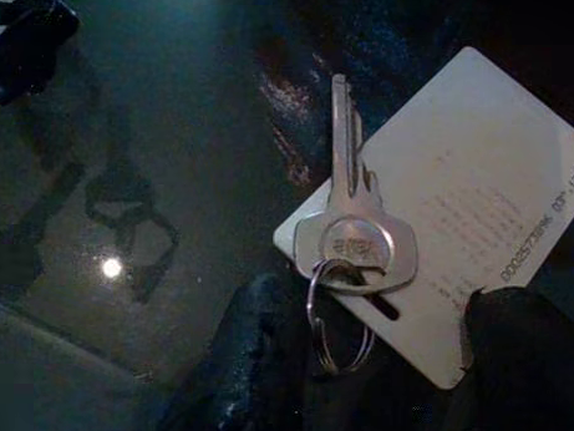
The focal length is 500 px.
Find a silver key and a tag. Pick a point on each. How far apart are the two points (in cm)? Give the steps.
Silver key: pixel (354, 232), depth ≈ 11.1 cm
Tag: pixel (489, 176), depth ≈ 12.8 cm
Offset across the image ≈ 3.8 cm
Depth offset = 12.8 - 11.1 = 1.7 cm
Distance = √(offset across the image² + depth offset²) = √(3.8² + 1.7²) = 4.2 cm
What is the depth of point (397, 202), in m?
0.120
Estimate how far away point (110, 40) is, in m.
0.119
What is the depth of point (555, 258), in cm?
12.9
